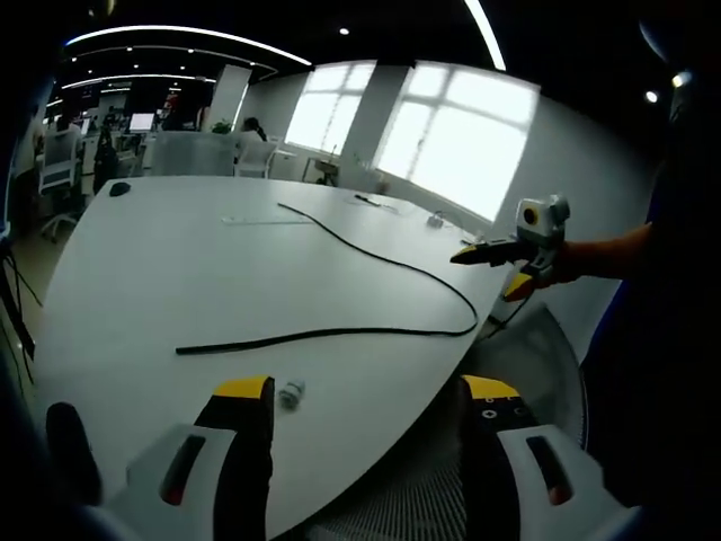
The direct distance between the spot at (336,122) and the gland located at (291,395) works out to 429 centimetres.
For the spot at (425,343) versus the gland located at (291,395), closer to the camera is the gland located at (291,395).
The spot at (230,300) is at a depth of 32 centimetres.
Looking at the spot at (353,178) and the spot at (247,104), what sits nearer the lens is the spot at (353,178).
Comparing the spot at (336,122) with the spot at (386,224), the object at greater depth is the spot at (336,122).
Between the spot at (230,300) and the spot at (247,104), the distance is 765 centimetres.
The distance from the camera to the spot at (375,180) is 209 centimetres.
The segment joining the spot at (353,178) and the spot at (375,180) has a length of 30 centimetres.
